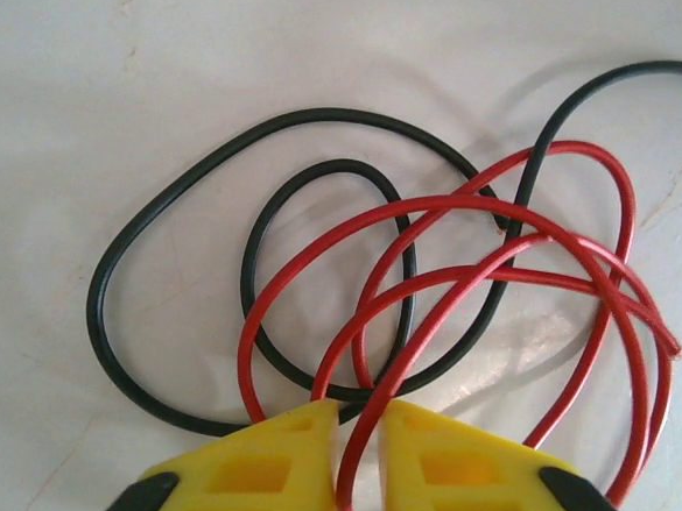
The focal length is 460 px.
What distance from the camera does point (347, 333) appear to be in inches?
4.06

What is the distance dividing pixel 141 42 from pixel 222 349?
0.240 ft

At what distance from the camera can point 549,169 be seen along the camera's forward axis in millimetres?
120

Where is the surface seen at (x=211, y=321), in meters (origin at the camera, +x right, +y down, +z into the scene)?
(-0.030, 0.016, 0.108)

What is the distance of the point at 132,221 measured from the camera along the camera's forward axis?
0.102 m

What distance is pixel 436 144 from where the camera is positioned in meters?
0.113

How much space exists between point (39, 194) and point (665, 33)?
0.546ft

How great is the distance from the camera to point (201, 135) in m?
0.107

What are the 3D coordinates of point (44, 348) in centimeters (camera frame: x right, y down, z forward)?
(-6.6, 2.1, 10.3)

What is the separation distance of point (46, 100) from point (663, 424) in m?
0.180

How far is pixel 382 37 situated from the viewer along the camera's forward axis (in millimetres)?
113

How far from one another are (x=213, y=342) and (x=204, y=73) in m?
0.063

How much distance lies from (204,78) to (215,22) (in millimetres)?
13

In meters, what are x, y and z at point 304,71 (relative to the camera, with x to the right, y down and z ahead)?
(-0.009, -0.044, 0.110)

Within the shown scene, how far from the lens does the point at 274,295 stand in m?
0.103

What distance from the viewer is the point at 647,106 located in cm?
12.4

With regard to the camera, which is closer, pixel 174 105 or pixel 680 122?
pixel 174 105

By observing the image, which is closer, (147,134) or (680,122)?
(147,134)

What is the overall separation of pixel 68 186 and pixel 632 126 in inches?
5.70

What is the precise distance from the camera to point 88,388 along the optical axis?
0.105 m
